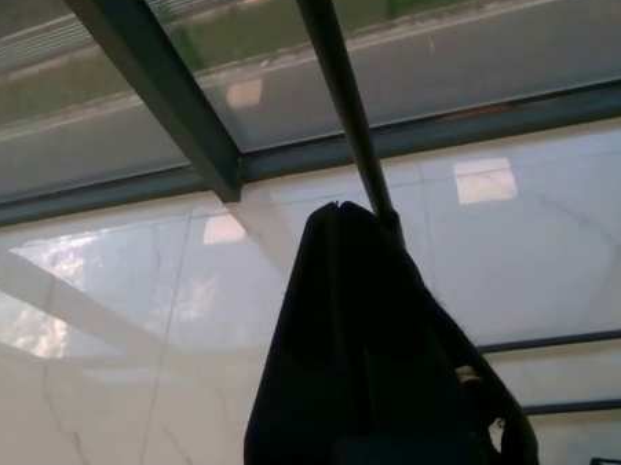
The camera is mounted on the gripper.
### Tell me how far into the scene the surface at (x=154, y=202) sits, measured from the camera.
165.6 centimetres

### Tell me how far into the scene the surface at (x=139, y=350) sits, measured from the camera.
135.3 centimetres

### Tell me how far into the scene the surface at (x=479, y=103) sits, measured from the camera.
142.2 centimetres

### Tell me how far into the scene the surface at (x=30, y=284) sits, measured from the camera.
161.5 centimetres

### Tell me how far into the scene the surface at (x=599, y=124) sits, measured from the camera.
135.0 centimetres

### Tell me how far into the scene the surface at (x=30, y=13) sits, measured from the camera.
112.4 centimetres

